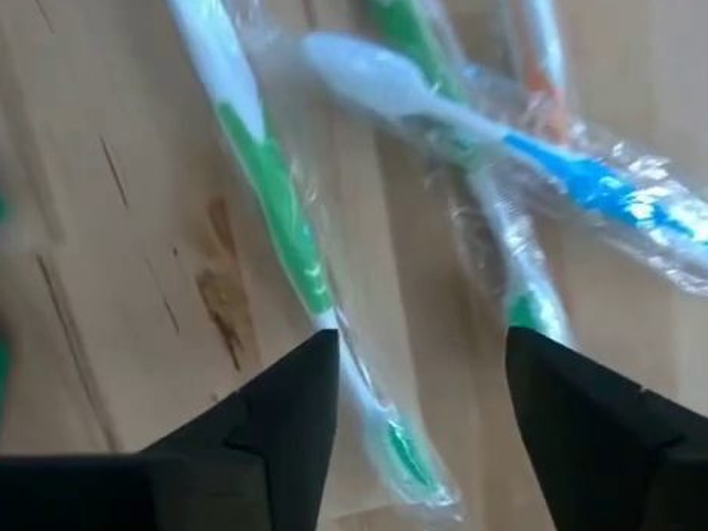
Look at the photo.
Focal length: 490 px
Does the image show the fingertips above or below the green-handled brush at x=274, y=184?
below
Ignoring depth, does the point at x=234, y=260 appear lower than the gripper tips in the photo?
no
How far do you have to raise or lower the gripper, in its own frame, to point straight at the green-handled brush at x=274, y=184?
up: 2.8cm
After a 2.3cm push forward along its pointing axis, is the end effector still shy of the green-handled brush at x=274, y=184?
yes
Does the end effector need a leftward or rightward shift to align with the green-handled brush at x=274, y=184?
left
